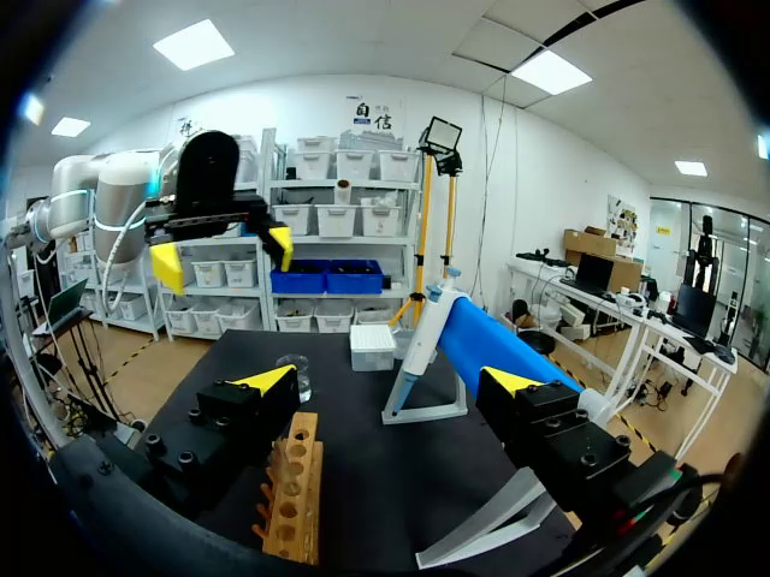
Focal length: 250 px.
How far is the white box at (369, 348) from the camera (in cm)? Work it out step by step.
Real size: about 10.6 cm
Edge pixels: (350, 348), (396, 348)
Size in the image = 396 - 350 = 46 px
Depth = focal length * real size / size in the image = 250 * 10.6 / 46 = 57.6 cm
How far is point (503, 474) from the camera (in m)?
0.28
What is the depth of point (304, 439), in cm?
27.9
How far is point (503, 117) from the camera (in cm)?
223.1
